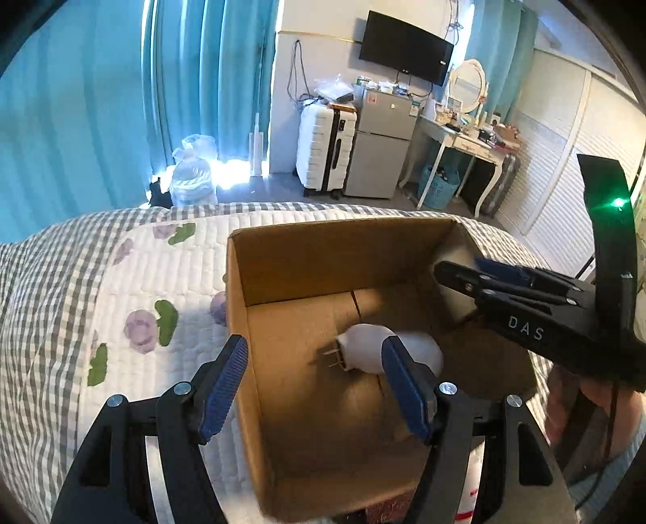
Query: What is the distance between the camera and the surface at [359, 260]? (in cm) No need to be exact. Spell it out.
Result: twenty-three centimetres
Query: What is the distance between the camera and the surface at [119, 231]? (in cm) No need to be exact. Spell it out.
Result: twenty-seven centimetres
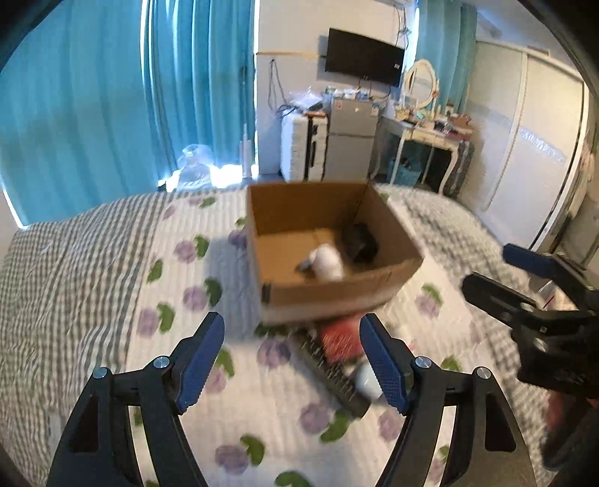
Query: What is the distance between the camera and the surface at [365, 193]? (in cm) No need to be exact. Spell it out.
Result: forty centimetres
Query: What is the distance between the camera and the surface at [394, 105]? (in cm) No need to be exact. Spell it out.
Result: one hundred fifty-four centimetres
